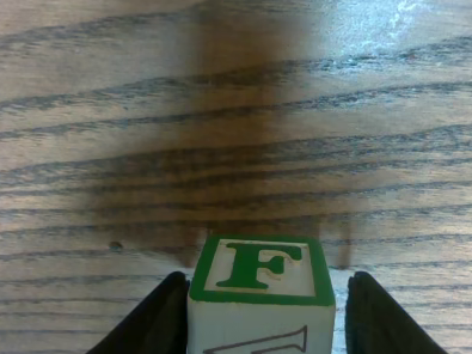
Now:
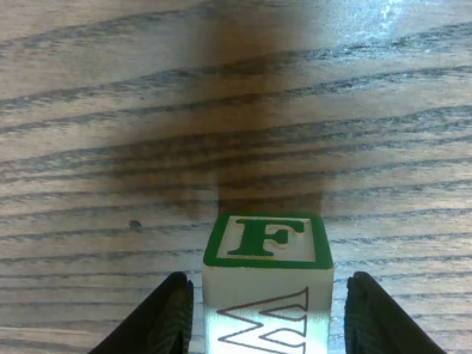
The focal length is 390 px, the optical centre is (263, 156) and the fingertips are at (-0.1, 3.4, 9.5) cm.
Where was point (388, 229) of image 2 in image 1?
[392, 255]
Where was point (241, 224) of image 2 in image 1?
[233, 249]
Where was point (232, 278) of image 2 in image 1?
[221, 314]
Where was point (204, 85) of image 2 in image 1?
[195, 95]
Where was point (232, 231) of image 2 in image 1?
[222, 257]
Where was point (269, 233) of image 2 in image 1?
[263, 261]
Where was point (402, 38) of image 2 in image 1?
[411, 50]
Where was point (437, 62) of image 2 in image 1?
[449, 77]
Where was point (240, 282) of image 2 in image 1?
[230, 319]
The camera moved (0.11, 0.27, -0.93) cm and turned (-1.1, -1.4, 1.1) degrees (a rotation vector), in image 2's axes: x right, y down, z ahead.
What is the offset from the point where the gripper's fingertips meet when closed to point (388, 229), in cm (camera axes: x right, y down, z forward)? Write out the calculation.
Same point in image 1: (392, 255)
Lens distortion: small
Corrected for the turn = (392, 255) rotated by (1.1, 1.4, -1.1) degrees = (404, 245)
Disparity in x = 404 − 388 = 16 px
Pixels from centre = 404 − 263 = 141 px
Depth = (focal length × move right − pixels from centre × move ahead) ÷ disparity = (390 × 0.11 − 141 × (-0.93)) ÷ 16 = (42.9 − (-131.13)) ÷ 16 = 174.03 ÷ 16 = 10.9 cm
Right of the camera = (x − centre x) × depth ÷ focal length = (388 − 263) × 10.9 ÷ 390 = 3.5 cm
Down from the camera = (y − centre y) × depth ÷ focal length = (229 − 156) × 10.9 ÷ 390 = 2.0 cm
From the fingertips = (right, down, depth) − fingertips = (3.5, 2.0, 10.9) − (-0.1, 3.4, 9.5) = (3.6, -1.4, 1.4) cm
If I closed now, would that point be between the fingertips? no
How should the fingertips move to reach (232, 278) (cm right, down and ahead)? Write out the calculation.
Same point in image 1: (221, 314)
Lens distortion: small
Corrected for the turn = (221, 314) rotated by (1.1, 1.4, -1.1) degrees = (234, 306)
Disparity in y = 306 − 278 = 28 px
Pixels from centre = 306 − 156 = 150 px
Depth = (focal length × move down − pixels from centre × move ahead) ÷ disparity = (390 × 0.27 − 150 × (-0.93)) ÷ 28 = (105.3 − (-139.5)) ÷ 28 = 244.8 ÷ 28 = 8.7 cm
Right of the camera = (x − centre x) × depth ÷ focal length = (232 − 263) × 8.7 ÷ 390 = -0.7 cm
Down from the camera = (y − centre y) × depth ÷ focal length = (278 − 156) × 8.7 ÷ 390 = 2.7 cm
From the fingertips = (right, down, depth) − fingertips = (-0.7, 2.7, 8.7) − (-0.1, 3.4, 9.5) = (-0.6, -0.7, -0.8) cm
If I closed now, would that point be between the fingertips? yes
